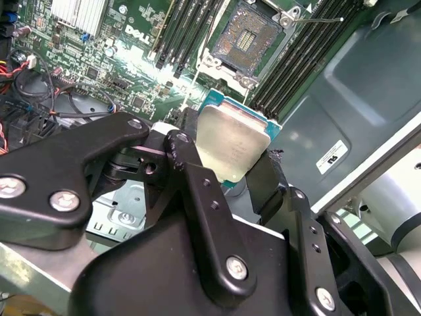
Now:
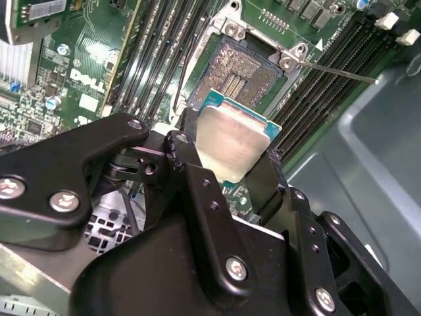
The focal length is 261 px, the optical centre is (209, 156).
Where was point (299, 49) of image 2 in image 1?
[294, 11]
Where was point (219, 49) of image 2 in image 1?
[236, 10]
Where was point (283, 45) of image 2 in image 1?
[282, 8]
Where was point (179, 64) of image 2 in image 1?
[207, 22]
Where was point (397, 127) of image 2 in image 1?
[363, 65]
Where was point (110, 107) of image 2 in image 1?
[154, 53]
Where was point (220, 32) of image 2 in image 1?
out of view
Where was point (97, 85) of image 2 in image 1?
[144, 38]
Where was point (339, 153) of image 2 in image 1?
[323, 91]
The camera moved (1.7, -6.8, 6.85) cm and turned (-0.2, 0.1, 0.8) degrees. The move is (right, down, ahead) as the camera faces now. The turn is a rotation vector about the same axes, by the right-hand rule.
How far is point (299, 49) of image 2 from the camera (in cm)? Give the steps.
Match in image 1: (294, 11)
Lens distortion: small
Corrected for the turn = (294, 11) rotated by (0.2, -0.1, -0.8) degrees = (292, 9)
Parallax in y = 9 − 49 = -40 px
Pixels from centre = 9 − 156 = -147 px
Depth = (focal length × move down − pixels from centre × move ahead) / parallax = (261 × (-6.8) − (-147) × 6.85) / (-40) = (-1774.8 − (-1006.95)) / (-40) = -767.85 / (-40) = 19.2 cm
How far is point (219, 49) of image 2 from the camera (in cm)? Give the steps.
Match in image 1: (236, 10)
Lens distortion: small
Corrected for the turn = (236, 10) rotated by (0.2, -0.1, -0.8) degrees = (234, 8)
Parallax in y = 8 − 49 = -41 px
Pixels from centre = 8 − 156 = -148 px
Depth = (focal length × move down − pixels from centre × move ahead) / parallax = (261 × (-6.8) − (-148) × 6.85) / (-41) = (-1774.8 − (-1013.8)) / (-41) = -761 / (-41) = 18.6 cm
